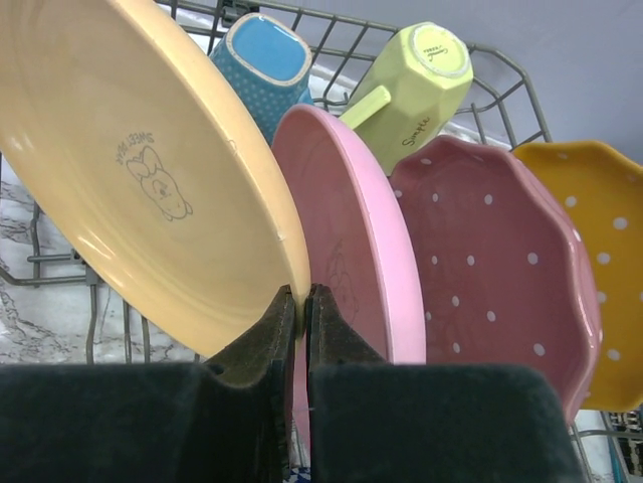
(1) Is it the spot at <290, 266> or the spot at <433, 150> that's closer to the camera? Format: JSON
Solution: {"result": "spot at <290, 266>"}
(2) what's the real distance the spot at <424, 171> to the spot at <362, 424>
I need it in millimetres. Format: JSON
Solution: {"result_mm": 254}
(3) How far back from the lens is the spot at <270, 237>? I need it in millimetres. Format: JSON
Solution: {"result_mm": 138}
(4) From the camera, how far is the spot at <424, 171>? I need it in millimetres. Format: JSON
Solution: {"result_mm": 268}
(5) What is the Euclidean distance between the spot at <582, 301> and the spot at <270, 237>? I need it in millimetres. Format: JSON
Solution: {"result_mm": 130}
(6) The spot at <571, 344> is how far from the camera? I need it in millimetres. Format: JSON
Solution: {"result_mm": 167}
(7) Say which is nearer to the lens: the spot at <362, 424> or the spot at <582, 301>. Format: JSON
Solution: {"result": "spot at <362, 424>"}
